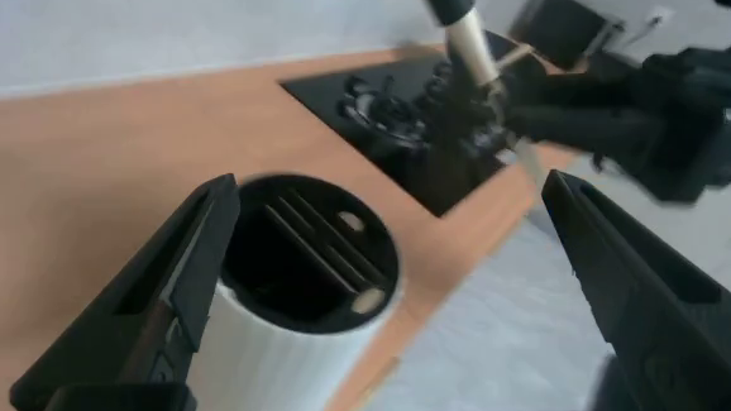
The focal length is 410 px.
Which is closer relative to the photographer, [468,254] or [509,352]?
[468,254]

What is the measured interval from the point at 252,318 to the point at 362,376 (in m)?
0.252

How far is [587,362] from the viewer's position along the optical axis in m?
1.834

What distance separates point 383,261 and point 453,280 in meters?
0.323

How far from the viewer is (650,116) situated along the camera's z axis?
0.225 metres

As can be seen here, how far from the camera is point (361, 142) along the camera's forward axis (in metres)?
0.758

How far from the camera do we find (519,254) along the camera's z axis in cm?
208.6

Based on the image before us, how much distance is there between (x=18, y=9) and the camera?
49.7 cm

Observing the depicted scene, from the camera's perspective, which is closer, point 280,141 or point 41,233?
point 41,233

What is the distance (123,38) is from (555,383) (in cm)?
184.2

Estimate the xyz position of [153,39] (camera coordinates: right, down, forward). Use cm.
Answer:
(-33.0, -25.9, 63.6)

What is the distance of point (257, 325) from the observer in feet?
0.776

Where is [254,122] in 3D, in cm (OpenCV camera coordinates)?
(-18.7, -14.2, 69.6)

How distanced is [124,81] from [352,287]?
22.69 inches

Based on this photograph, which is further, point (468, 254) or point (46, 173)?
point (468, 254)

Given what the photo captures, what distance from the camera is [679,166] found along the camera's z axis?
0.223 metres

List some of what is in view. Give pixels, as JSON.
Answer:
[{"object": "holder", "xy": [276, 352]}, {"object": "black cooktop", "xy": [378, 100]}]

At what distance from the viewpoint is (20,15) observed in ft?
1.654
